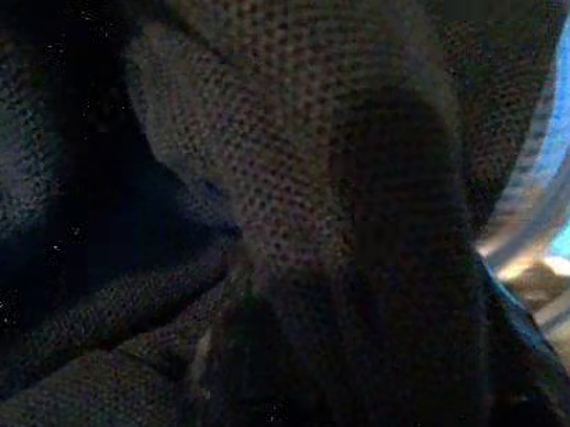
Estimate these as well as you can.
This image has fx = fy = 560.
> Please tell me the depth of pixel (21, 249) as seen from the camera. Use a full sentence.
From the look of it, pixel (21, 249) is 0.074 m from the camera.
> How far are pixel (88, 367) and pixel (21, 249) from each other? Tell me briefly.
Straight-line distance, pixel (88, 367) to pixel (21, 249): 0.019 m.
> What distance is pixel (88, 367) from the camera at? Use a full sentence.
In this image, the depth of pixel (88, 367) is roughly 0.079 m.
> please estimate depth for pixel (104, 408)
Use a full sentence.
The distance between the lens and pixel (104, 408) is 0.075 m.
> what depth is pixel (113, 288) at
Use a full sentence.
Seen from the camera, pixel (113, 288) lies at a depth of 0.087 m.
